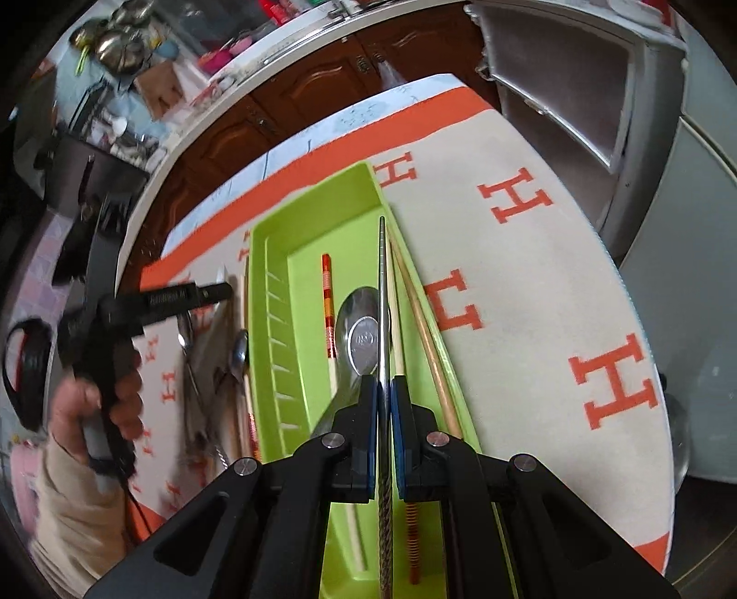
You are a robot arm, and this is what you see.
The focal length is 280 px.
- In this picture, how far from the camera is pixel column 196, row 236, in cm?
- Looks like 39.4 cm.
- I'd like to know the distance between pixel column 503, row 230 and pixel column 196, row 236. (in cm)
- Looks like 46.2 cm.
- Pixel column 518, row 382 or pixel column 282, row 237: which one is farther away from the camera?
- Pixel column 282, row 237 is deeper.
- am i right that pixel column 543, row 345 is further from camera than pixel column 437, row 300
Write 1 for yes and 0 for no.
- 0
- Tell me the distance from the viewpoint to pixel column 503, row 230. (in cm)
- About 18.1 cm from the camera.
